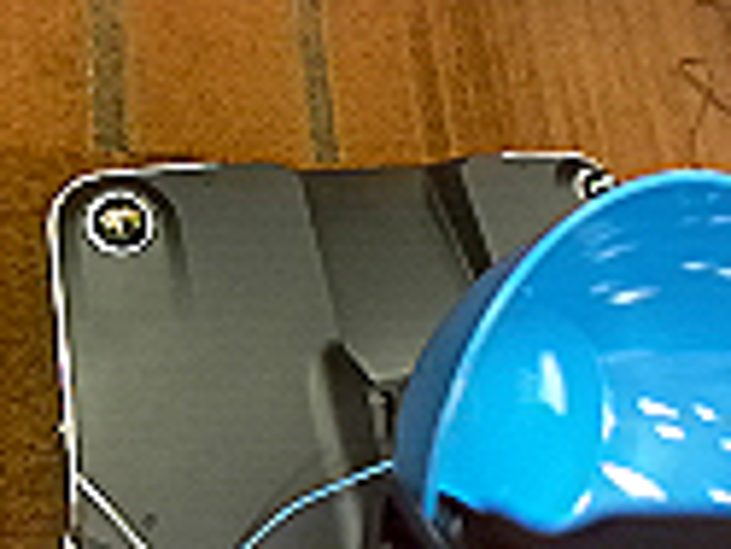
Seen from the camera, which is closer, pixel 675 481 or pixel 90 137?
pixel 675 481

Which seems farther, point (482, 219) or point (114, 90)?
point (114, 90)

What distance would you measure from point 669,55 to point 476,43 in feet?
1.783

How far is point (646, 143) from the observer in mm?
1237

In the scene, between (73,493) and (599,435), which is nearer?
(599,435)

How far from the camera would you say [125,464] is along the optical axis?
0.379m

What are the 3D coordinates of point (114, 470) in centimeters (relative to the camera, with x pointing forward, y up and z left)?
(37.4, -14.4, 18.5)

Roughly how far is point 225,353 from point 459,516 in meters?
0.333

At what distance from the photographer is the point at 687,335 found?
7.42 inches

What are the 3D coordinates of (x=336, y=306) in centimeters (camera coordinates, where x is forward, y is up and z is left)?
(51.0, -3.1, 2.9)

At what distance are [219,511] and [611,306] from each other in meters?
0.328

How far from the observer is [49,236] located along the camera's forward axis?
1.343ft

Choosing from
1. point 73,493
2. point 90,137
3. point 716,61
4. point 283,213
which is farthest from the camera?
point 716,61

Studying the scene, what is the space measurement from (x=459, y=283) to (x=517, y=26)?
0.701m

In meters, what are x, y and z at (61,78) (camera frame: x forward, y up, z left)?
(0.691, 0.269, 0.417)

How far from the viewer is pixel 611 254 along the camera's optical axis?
0.169 m

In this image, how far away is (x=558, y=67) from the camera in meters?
1.108

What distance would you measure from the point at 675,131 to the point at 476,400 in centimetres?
135.5

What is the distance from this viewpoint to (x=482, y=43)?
1.067 meters

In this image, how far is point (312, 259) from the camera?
483mm

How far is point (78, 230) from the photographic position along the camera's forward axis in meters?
0.409

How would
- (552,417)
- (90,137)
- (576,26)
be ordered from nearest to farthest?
(552,417), (90,137), (576,26)

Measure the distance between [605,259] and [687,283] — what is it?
1.17 inches
